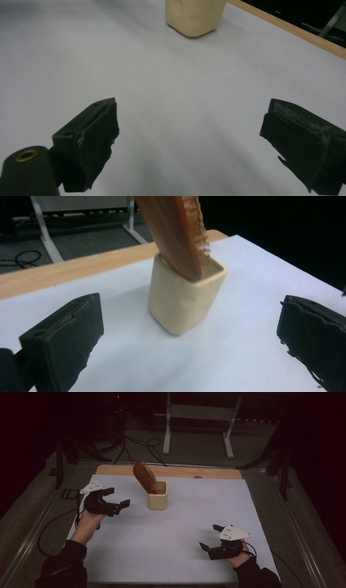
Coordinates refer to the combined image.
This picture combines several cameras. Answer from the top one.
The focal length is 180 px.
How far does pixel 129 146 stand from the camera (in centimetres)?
17.5

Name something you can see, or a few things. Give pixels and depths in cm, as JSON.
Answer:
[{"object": "cup", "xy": [196, 14], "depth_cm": 27.4}]

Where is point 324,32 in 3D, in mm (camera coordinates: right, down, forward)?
(1123, -479, 1306)

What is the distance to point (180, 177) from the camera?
160 millimetres

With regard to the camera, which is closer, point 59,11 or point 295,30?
point 59,11

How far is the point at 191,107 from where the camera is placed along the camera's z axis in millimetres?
213

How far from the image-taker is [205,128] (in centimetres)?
19.6

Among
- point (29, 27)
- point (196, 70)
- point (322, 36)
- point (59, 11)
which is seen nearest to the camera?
point (196, 70)

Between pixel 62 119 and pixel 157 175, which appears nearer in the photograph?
pixel 157 175

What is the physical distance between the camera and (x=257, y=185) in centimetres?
16.1

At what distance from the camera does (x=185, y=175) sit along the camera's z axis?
162 millimetres

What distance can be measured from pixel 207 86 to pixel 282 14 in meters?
1.810

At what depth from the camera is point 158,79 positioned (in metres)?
0.239

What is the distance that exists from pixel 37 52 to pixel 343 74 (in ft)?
1.544

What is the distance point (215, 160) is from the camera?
0.567 ft

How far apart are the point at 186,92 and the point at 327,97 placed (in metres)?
0.199

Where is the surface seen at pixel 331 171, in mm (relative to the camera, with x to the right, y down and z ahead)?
(55, 25, 61)

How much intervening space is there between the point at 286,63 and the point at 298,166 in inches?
10.63
